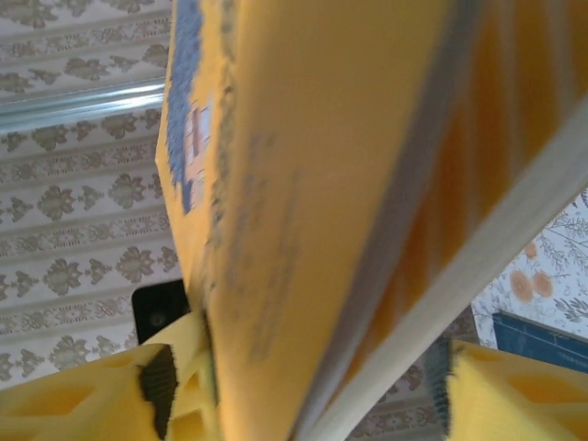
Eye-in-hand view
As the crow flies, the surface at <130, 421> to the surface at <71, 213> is 0.702 metres.
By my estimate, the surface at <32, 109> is 0.649 metres from the camera.
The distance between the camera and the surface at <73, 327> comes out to 0.625 metres.
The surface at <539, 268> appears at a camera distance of 0.392 metres.
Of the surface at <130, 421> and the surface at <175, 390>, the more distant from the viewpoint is the surface at <175, 390>.
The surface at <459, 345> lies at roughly 0.083 metres from the camera.
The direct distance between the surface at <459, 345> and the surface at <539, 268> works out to 0.387 metres.
